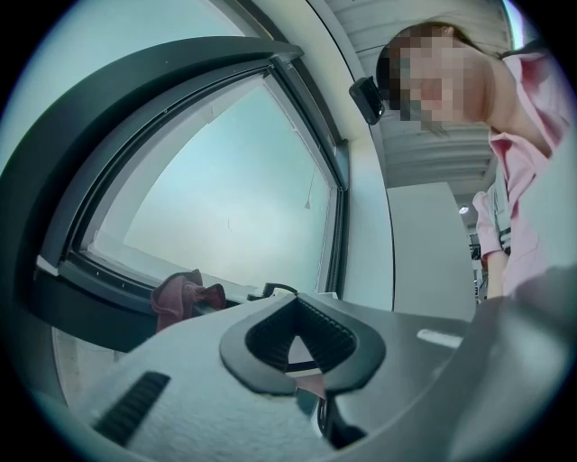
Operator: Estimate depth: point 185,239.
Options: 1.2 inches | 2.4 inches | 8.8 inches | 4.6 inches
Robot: 8.8 inches
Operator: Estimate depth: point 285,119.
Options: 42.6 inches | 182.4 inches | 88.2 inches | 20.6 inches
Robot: 20.6 inches
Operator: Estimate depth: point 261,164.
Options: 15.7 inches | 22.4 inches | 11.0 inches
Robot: 15.7 inches
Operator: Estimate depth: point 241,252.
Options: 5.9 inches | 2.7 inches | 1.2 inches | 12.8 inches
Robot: 12.8 inches
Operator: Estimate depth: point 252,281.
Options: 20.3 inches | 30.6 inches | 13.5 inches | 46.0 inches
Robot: 13.5 inches
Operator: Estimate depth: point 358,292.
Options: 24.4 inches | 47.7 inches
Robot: 24.4 inches
